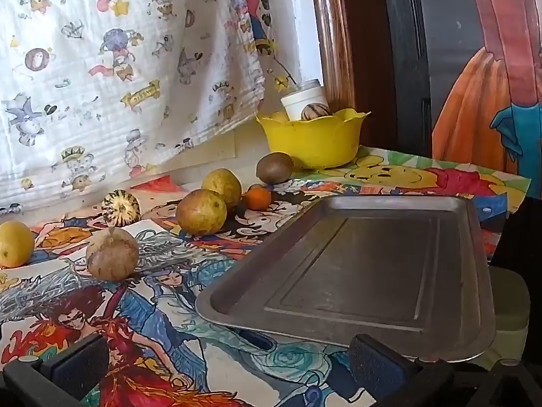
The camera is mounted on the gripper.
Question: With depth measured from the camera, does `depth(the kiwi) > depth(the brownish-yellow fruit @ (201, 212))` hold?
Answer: yes

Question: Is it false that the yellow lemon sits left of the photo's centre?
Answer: no

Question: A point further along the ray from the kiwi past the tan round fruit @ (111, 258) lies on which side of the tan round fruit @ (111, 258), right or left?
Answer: left

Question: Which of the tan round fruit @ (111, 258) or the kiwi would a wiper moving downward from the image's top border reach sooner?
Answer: the kiwi

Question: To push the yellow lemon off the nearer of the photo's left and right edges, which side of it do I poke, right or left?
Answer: right

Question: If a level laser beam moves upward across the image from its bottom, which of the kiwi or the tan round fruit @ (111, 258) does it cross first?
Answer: the tan round fruit

